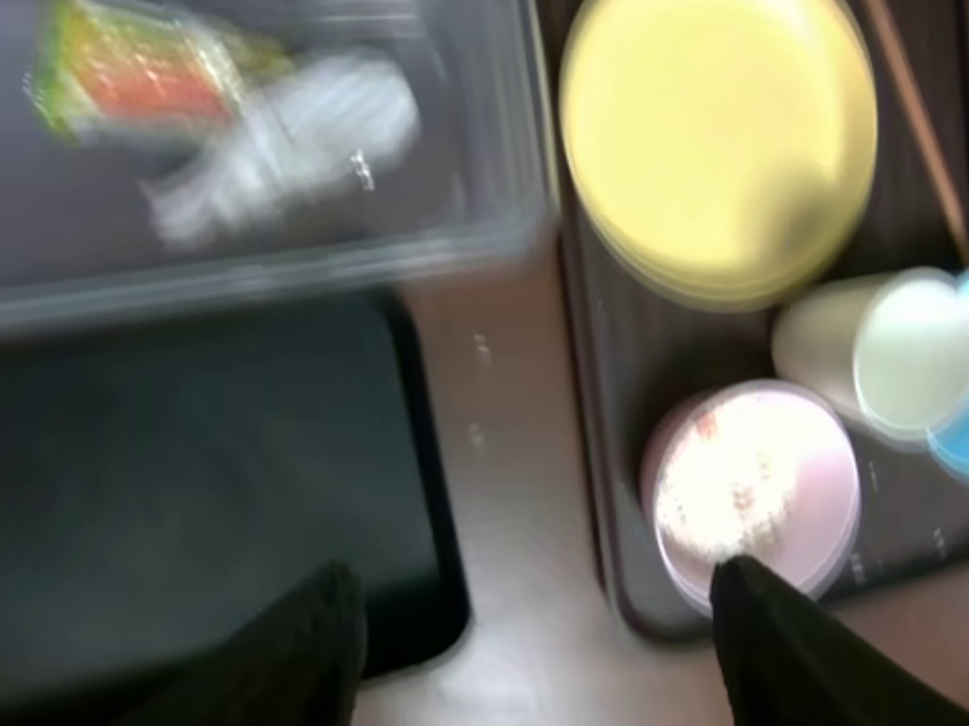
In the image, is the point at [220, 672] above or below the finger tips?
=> Below.
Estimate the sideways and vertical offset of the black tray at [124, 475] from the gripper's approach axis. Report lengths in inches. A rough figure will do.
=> Left 8 inches and down 5 inches.
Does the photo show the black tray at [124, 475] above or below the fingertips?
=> Above.
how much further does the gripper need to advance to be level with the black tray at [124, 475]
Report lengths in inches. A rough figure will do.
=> ~7 inches.
